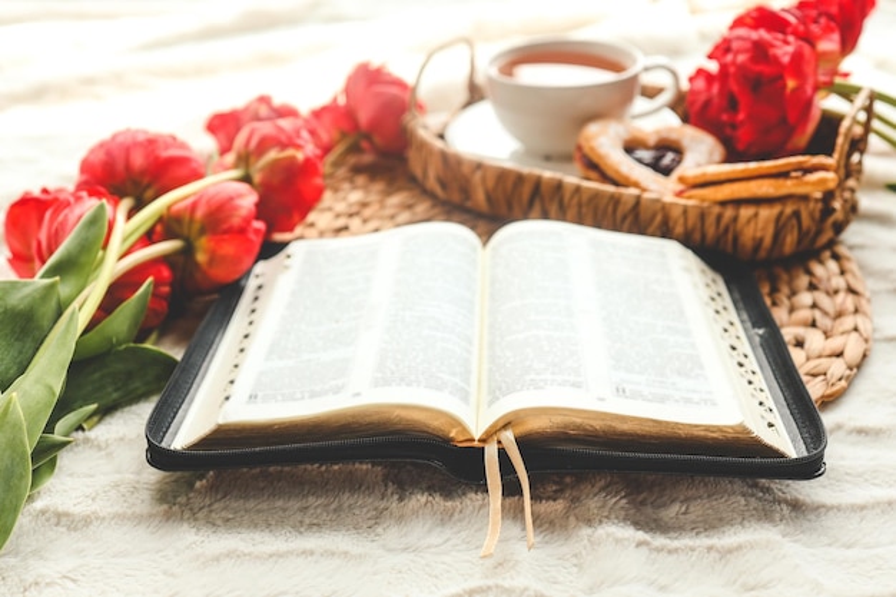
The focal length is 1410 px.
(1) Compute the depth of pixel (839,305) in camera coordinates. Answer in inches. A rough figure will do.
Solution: ~28 in.
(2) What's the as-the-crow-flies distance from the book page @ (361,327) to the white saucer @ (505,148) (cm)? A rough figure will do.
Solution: ~22 cm.
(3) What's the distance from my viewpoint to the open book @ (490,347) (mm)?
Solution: ~642 mm.
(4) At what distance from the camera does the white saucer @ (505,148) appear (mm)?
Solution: ~825 mm.
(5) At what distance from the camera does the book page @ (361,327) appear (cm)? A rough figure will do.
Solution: ~65 cm.
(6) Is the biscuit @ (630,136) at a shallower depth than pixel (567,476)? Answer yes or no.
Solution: No.
